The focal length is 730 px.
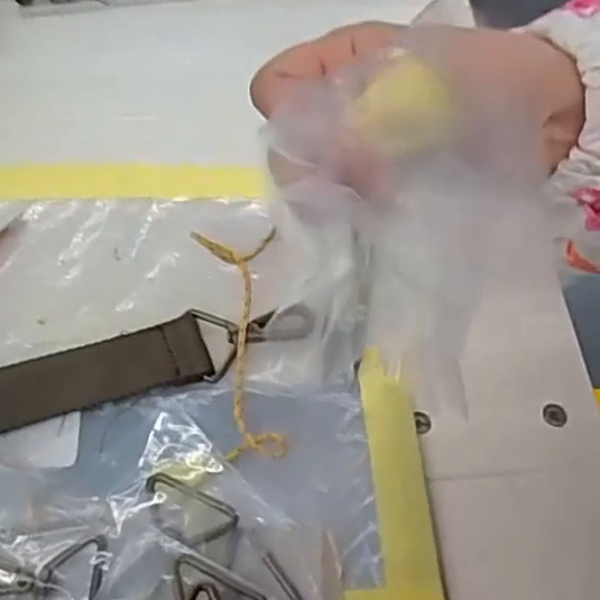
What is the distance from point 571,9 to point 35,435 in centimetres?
27.5

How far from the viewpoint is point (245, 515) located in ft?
1.029

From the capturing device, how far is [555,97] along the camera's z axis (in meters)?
0.241

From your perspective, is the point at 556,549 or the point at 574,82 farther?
the point at 556,549

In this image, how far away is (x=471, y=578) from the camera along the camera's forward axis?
32.1 cm

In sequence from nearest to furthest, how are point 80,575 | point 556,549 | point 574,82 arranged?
point 574,82, point 80,575, point 556,549

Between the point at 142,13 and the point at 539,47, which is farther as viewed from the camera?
the point at 142,13

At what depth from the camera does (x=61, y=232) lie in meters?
0.400

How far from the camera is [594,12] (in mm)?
245

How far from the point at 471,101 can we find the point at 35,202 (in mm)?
259

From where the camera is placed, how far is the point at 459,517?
332mm

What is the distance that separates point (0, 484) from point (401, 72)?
0.235 metres

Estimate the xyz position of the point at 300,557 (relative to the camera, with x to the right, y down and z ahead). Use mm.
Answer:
(0, 110, 308)

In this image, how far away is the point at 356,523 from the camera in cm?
32.0

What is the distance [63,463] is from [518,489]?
0.683ft

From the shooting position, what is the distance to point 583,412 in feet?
1.186

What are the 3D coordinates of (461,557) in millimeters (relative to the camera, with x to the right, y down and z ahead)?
(72, 115, 325)

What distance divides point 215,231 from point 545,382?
0.188m

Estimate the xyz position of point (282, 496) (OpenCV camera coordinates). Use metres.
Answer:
(-0.008, 0.087, 0.321)

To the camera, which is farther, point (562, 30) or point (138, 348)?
point (138, 348)

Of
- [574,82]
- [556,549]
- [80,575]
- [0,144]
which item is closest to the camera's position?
[574,82]

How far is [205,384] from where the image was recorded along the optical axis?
1.144ft

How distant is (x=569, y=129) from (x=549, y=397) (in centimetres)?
15.8
